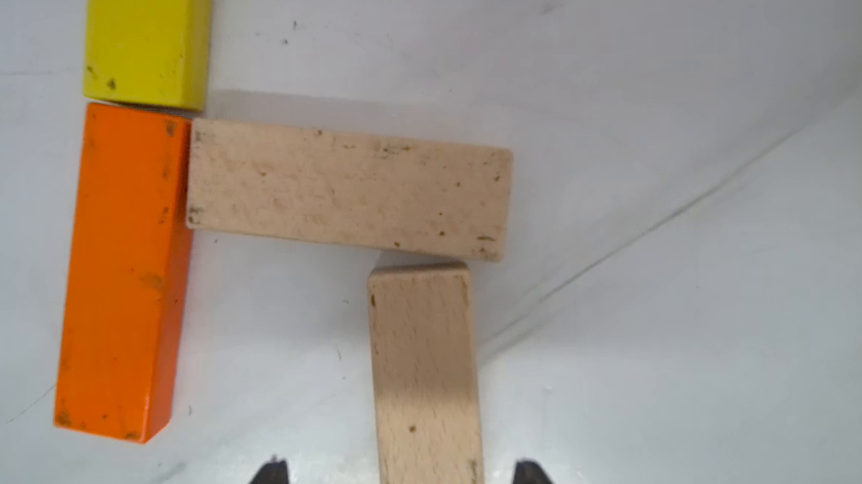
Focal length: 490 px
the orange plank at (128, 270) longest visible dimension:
8.3 cm
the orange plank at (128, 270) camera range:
13.1 cm
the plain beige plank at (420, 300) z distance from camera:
12.8 cm
